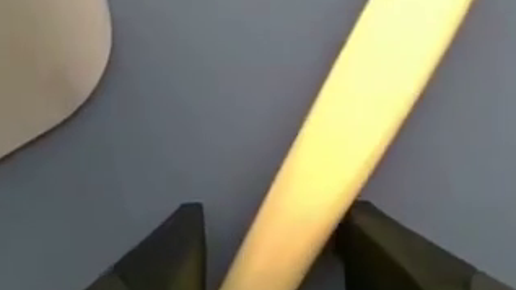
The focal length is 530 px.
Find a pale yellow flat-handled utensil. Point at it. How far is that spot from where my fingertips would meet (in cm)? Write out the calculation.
Where the fingertips would meet: pixel (268, 239), depth: about 10.9 cm
Pale yellow flat-handled utensil: pixel (339, 137), depth: about 9.4 cm
Ahead = object depth - fingertip depth = 9.4 - 10.9 = -1.5 cm
Right of the fingertips: about 1.1 cm
Down from the fingertips: about -2.0 cm
Straight-line distance = sqrt(ahead^2 + right^2 + down^2) = sqrt((-1.5)^2 + 1.1^2 + (-2.0)^2) = 2.7 cm
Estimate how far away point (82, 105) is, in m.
0.110
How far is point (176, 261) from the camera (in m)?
0.081
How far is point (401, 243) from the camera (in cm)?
8.6
